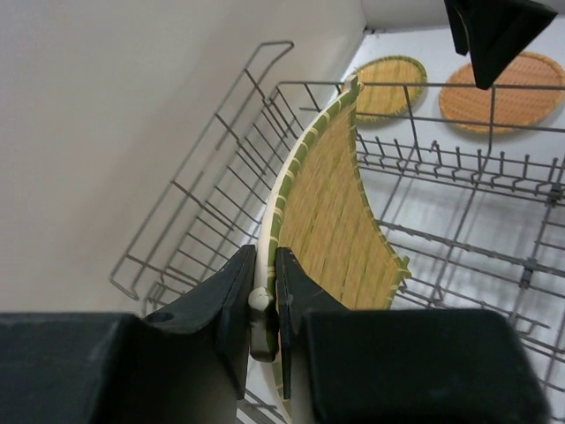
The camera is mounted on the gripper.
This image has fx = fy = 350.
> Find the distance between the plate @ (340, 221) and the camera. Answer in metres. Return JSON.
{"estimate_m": 0.247}
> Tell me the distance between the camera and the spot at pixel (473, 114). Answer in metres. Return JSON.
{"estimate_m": 0.574}
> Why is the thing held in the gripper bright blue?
It isn't blue; it's yellowish-tan.
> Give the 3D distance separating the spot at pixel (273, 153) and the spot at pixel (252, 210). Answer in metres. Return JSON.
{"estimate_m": 0.113}
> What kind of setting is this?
It's a metal wire rack, like a dish rack, with a pale surface beside it.
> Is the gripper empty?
No, its dark fingers are holding a thin object by its pale rim.
